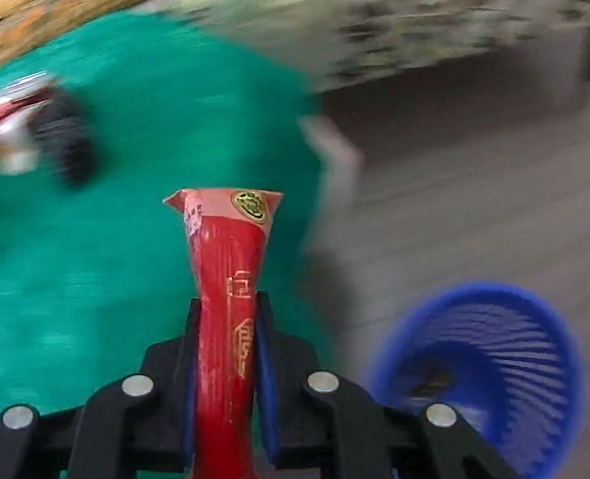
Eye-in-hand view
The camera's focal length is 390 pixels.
Prompt: Depth check: which is nearer the camera, the red snack wrapper @ (228, 357) or the blue basket @ (481, 370)?
Response: red snack wrapper

Prompt: At what distance from the camera does the surface at (127, 429) appear (millimeters)?
Response: 64

Prompt: Can you tell me which is farther away, the surface at (324, 239) or the surface at (339, 120)?
Response: surface at (339, 120)

Prompt: Can you see whether the surface at (513, 290) or the surface at (338, 101) is farther from the camera?
Response: surface at (338, 101)

Prompt: Based on this photo, what's the distance between the surface at (339, 120) and the blue basket @ (481, 370) (millimeters)?
Response: 632

Prompt: How far from the camera would you say the surface at (226, 258) is (millimeters)?
Response: 107

Prompt: How far off is the surface at (338, 101) from the red snack wrapper @ (228, 357) (millimeters)?
Response: 912

